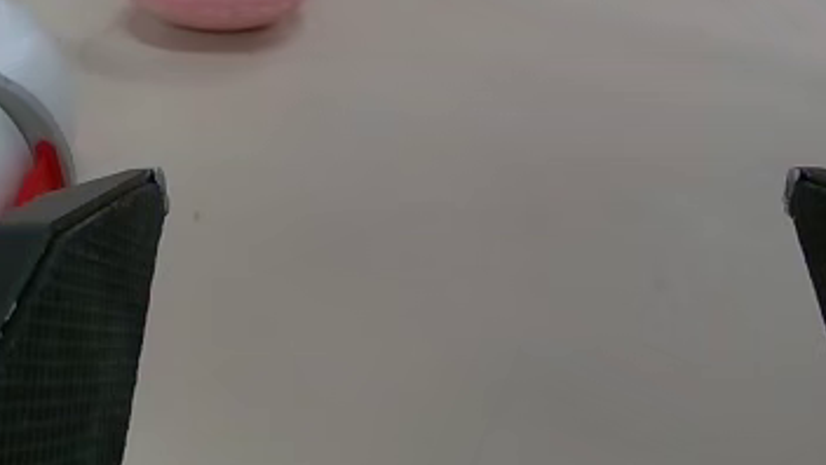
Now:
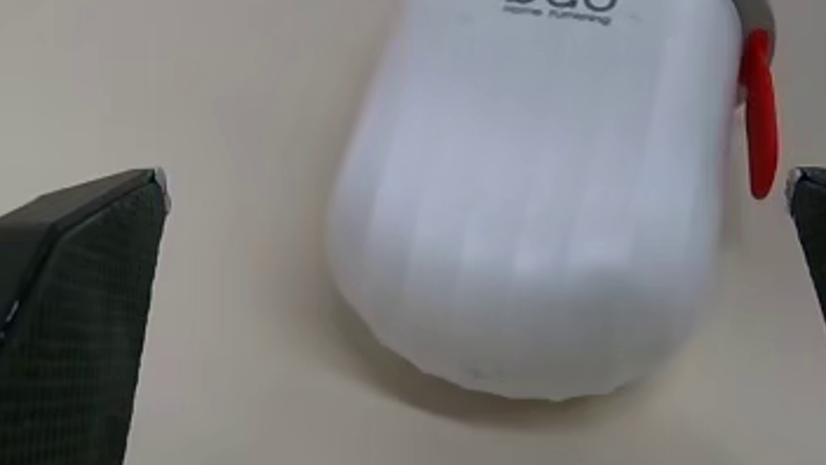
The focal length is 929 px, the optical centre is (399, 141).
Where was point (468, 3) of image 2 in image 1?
out of view
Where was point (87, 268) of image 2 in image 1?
on the gripper
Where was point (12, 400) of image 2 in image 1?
on the gripper
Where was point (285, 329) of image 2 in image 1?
out of view
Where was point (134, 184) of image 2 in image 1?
on the gripper
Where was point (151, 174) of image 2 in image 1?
on the gripper
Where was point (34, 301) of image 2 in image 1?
on the gripper
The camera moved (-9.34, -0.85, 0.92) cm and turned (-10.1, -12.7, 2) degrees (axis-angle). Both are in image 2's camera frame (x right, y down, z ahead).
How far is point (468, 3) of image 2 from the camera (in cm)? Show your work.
Match in image 1: out of view, so can't triangulate
Depth by eye ≈ 16.5 cm
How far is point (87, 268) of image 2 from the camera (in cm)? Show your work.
Match in image 1: it moves with the camera, so can't triangulate
Depth by eye ≈ 7.8 cm
